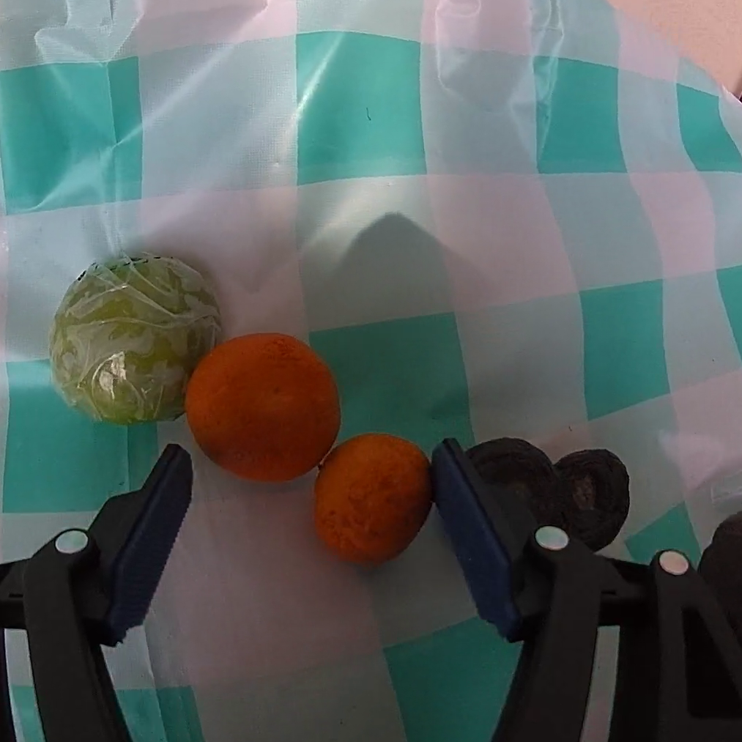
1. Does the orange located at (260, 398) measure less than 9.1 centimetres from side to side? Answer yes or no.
Yes.
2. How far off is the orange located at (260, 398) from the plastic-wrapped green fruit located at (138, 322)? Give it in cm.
4.2
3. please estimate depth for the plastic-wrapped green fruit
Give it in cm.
12.3
